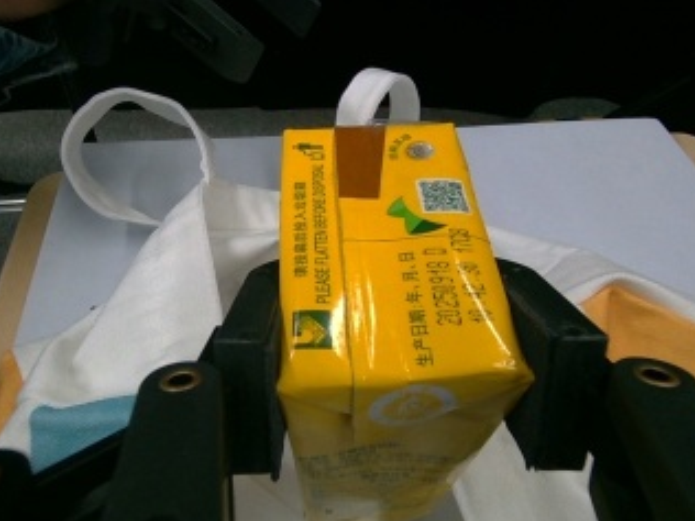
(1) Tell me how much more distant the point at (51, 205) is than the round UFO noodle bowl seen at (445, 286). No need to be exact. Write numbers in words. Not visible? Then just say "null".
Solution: null
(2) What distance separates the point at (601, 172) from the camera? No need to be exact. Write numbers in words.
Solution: Thirty-nine centimetres
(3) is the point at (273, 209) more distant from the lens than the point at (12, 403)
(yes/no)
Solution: Yes
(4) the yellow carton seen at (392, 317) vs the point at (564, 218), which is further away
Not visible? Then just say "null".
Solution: The point at (564, 218)
